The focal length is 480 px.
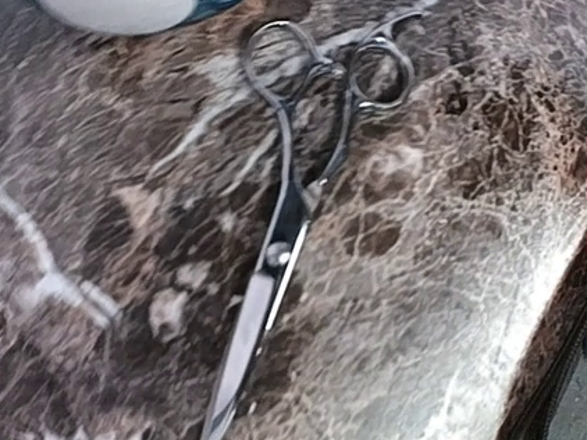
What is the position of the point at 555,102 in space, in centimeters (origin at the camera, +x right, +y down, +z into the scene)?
(10.0, -4.5, 16.1)

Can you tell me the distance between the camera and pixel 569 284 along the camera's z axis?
0.155 meters

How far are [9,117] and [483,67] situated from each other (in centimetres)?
17.4

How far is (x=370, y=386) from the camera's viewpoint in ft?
0.487

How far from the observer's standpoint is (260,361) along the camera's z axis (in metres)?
0.148

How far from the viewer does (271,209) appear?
0.152m

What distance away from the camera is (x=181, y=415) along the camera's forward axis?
145mm

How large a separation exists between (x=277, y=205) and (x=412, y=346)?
2.51 inches

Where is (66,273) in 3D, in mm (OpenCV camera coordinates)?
(-76, 18, 147)

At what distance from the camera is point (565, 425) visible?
0.142 meters

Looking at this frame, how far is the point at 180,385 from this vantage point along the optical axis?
0.146 m

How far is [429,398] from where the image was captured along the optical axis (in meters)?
0.149

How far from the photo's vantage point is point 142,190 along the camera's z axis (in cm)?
15.0

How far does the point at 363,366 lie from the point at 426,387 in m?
0.023

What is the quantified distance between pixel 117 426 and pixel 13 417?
42mm

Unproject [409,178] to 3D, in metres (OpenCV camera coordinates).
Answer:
(0.038, -0.014, 0.155)

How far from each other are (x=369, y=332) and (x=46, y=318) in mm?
108

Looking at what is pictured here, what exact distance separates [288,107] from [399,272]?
65 mm
